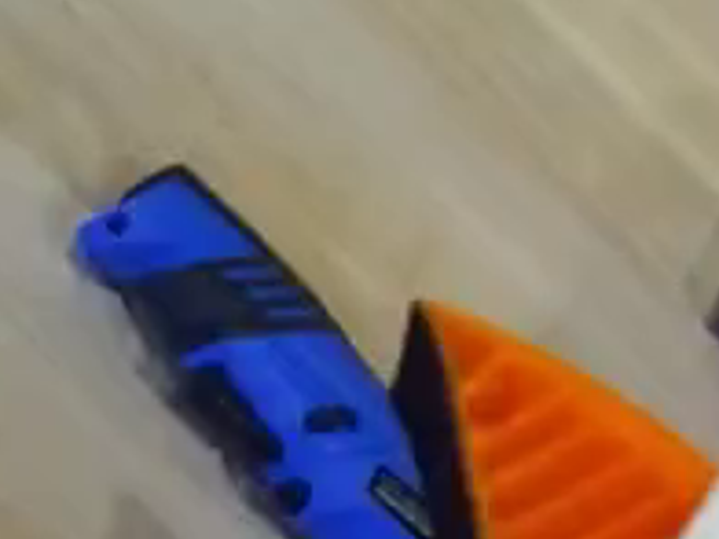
Question: How much is the distance from the spot at (243, 258) to the blue screwdriver located at (273, 390)?
A: 8.5 cm
B: 4.0 cm
Answer: B

Question: what depth is the spot at (243, 258) at
A: 63.6 cm
B: 15.8 cm
C: 39.9 cm
D: 25.1 cm
Answer: C

Question: Is the blue screwdriver located at (273, 390) further back in the scene than the spot at (640, 148)?
A: Yes
B: No
Answer: B

Question: Need depth of the spot at (284, 34) from the camera.
A: 46.9 cm
B: 102.5 cm
Answer: A

Question: Say the depth of the spot at (706, 31).
A: 94.3 cm
B: 57.5 cm
Answer: B

Question: How far is the spot at (335, 31) from where the picture was taken?
A: 33.4 cm
B: 69.3 cm
C: 48.1 cm
Answer: C

Question: Compute the norm of the vector from the spot at (398, 89) to the spot at (335, 31).
A: 1.5 cm
B: 3.0 cm
Answer: B

